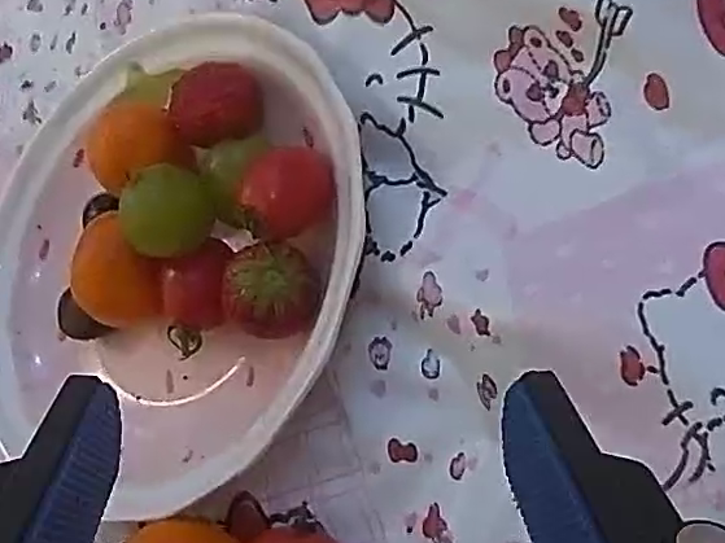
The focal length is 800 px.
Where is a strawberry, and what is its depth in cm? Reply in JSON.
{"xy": [274, 287], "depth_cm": 24.6}
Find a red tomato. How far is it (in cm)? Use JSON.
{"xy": [288, 187], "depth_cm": 25.2}
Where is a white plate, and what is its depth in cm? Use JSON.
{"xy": [201, 415], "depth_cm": 27.6}
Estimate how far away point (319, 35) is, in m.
0.29
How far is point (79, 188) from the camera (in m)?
0.35
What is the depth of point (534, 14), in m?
0.24
